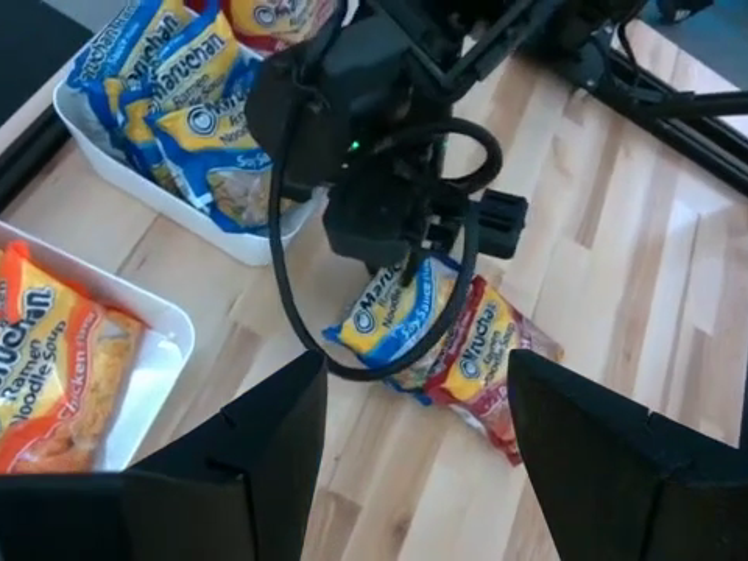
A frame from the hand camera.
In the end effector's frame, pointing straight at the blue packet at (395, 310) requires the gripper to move down.
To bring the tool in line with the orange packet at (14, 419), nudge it left.
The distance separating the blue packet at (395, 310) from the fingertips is 30.4 cm.
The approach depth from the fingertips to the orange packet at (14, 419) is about 14.0 cm.
